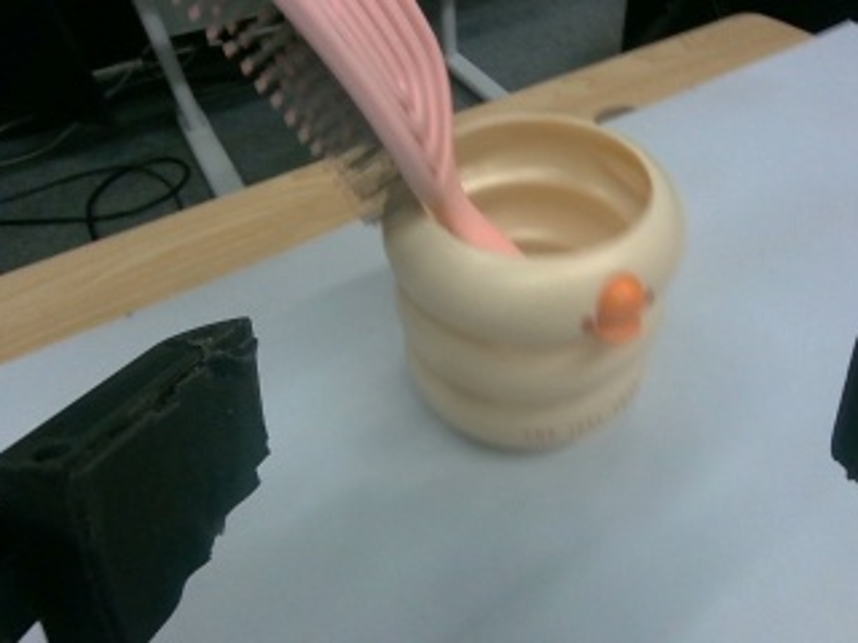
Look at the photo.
Seen from behind a backlit sign showing this photo, does the pink hairbrush appear to the left or right of the cup?

right

The pink hairbrush is not as close as the cup to which side edge of the photo, left or right?

right

